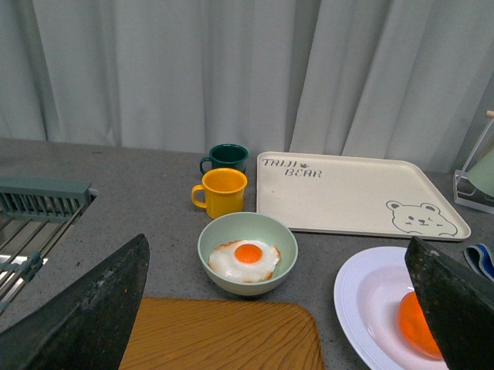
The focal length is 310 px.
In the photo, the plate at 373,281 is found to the right of the gripper.
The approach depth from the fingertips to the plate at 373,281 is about 22 centimeters.
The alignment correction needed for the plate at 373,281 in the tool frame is 16 centimeters right and 25 centimeters down.
